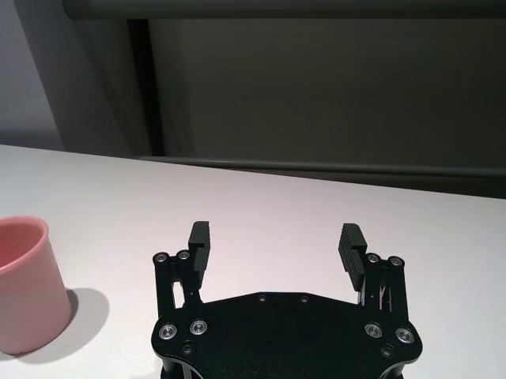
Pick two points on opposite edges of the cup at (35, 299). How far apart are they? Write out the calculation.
Real size ≈ 9.9 cm
Edge pixels: (35, 218), (35, 350)
Apparent size = 350 − 218 = 132 px
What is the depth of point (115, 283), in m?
0.289
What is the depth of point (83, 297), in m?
0.275
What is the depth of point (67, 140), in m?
0.633
